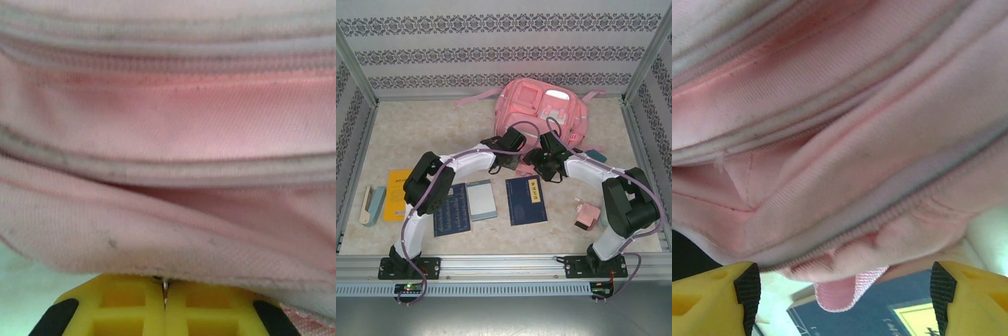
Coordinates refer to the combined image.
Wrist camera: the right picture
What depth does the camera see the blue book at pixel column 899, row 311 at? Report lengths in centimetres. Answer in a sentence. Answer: From the lens, the blue book at pixel column 899, row 311 is about 13.2cm away.
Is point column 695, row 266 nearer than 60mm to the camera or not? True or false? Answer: False
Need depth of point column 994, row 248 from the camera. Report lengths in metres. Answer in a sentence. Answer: Along the camera's viewing axis, point column 994, row 248 is 0.112m out.
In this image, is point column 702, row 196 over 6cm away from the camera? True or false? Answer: True
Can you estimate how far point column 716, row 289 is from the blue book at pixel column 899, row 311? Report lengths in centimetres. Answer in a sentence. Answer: The vector from the blue book at pixel column 899, row 311 to point column 716, row 289 has a length of 9.5cm.
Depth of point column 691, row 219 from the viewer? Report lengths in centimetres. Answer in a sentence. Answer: Along the camera's viewing axis, point column 691, row 219 is 11.4cm out.
